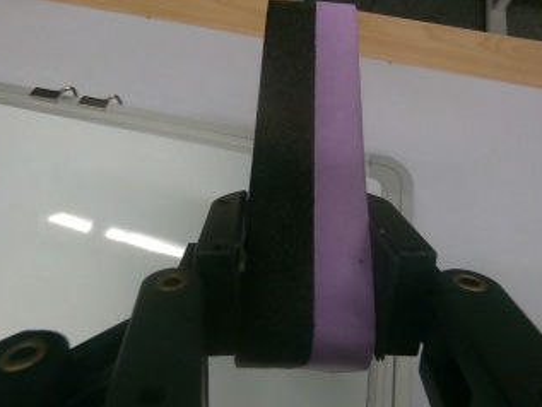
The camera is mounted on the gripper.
**Please report the distance between the lens and the spot at pixel (500, 103). Answer in inches. Roughly is fine.**
~11 inches

**What distance separates the eraser at pixel (313, 195) from the camera, in inches? Roughly is fine.**
~4 inches

**the depth at the spot at pixel (344, 245), in inches? Roughly is fine.**
~3 inches

**Of the spot at pixel (436, 348) and the spot at pixel (276, 141), which has the smaller depth?**
The spot at pixel (436, 348)

**Which has the larger distance to the camera, the spot at pixel (159, 175) or the spot at pixel (296, 35)?**
The spot at pixel (159, 175)

